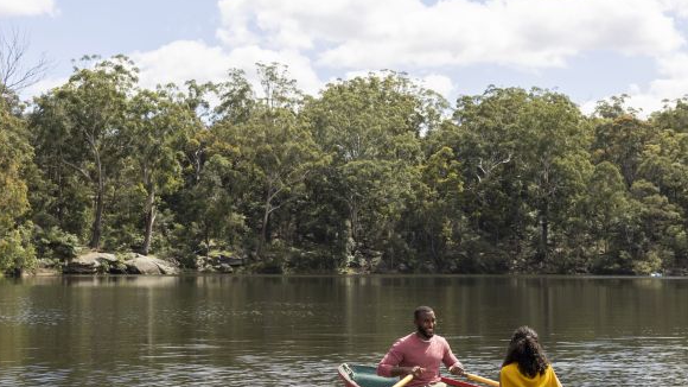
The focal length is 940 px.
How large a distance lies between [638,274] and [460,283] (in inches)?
1042

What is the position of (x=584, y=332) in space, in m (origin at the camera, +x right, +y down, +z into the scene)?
(6.49, 3.78, 25.96)

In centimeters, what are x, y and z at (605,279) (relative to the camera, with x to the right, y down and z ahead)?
(1891, 625, 6959)

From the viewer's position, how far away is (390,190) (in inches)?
3159

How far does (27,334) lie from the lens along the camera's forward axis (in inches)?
923

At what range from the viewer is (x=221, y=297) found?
136 ft

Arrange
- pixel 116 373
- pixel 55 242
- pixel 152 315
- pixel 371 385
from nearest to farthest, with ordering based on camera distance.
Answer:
pixel 371 385 < pixel 116 373 < pixel 152 315 < pixel 55 242

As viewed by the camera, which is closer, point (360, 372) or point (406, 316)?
point (360, 372)

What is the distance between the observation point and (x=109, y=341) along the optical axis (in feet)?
73.5

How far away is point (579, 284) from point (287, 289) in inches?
783

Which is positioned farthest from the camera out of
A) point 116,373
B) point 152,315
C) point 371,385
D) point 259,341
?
point 152,315

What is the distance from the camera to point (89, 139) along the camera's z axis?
2896 inches

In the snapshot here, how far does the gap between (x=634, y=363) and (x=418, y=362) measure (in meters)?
8.89

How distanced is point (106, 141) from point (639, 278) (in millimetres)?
42597

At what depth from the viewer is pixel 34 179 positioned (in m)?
73.5

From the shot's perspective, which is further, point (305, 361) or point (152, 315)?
point (152, 315)

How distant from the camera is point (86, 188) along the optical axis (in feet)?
252

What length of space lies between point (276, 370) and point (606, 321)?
51.3 feet

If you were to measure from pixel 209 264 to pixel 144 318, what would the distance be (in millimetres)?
50378

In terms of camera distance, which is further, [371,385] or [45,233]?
[45,233]

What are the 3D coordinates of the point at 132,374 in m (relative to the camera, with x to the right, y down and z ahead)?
(-3.82, 3.26, 16.80)

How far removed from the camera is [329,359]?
19534 millimetres

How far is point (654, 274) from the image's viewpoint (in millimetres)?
80299
